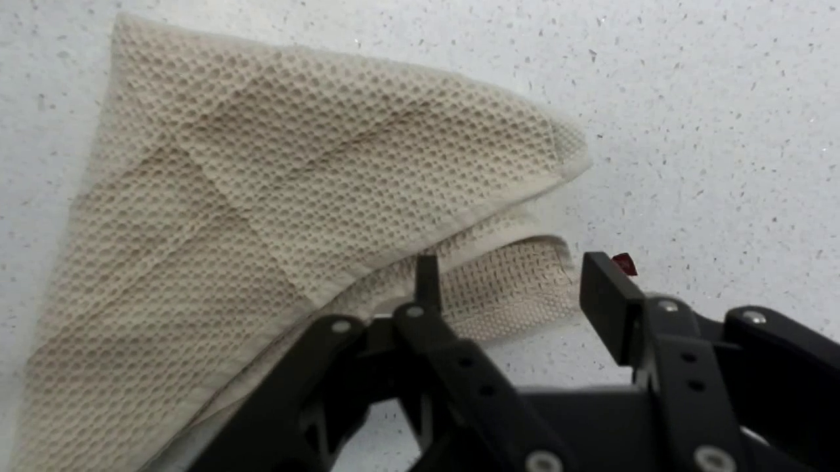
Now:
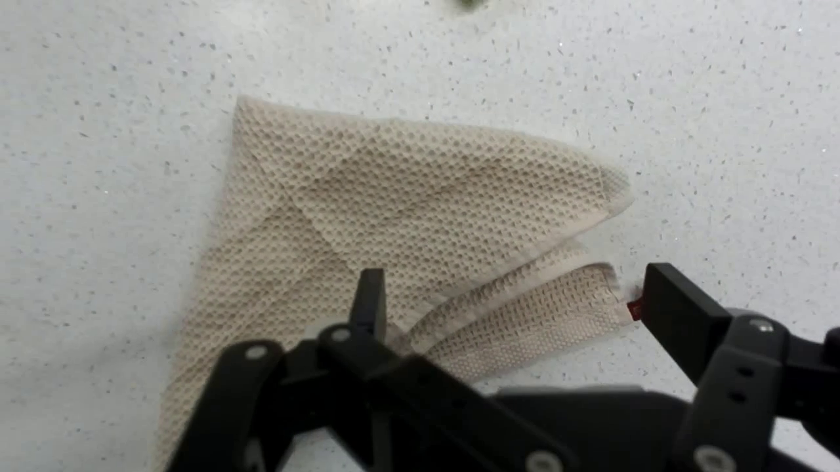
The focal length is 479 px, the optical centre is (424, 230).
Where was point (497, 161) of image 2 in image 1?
[426, 105]
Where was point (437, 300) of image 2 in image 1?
[359, 271]
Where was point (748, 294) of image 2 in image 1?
[720, 281]
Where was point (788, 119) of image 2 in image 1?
[773, 82]
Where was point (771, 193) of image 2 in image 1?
[750, 167]
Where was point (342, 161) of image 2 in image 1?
[235, 94]
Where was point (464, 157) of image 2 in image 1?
[385, 97]
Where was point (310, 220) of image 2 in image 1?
[199, 166]
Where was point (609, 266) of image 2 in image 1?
[562, 241]
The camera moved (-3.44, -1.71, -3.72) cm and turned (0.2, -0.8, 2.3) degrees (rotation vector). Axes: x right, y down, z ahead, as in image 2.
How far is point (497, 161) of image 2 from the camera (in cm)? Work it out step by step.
Match in image 1: (426, 105)
Lens distortion: small
With the camera's turn undone = (426, 105) rotated by (-0.2, 0.8, -2.3) degrees = (428, 107)
Shift in x = 428 - 497 = -69 px
Pixels from centre = 428 - 424 = 4 px
Depth = (focal length * move right - pixels from centre * move ahead) / shift = (479 * (-3.44) - 4 * (-3.72)) / (-69) = (-1647.76 - (-14.88)) / (-69) = -1632.88 / (-69) = 23.7 cm
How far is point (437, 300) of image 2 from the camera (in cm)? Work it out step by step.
Match in image 1: (359, 271)
Lens distortion: small
With the camera's turn undone = (359, 271) rotated by (-0.2, 0.8, -2.3) degrees = (368, 275)
Shift in x = 368 - 437 = -69 px
Pixels from centre = 368 - 424 = -56 px
Depth = (focal length * move right - pixels from centre * move ahead) / shift = (479 * (-3.44) - (-56) * (-3.72)) / (-69) = (-1647.76 - 208.32) / (-69) = -1856.08 / (-69) = 26.9 cm
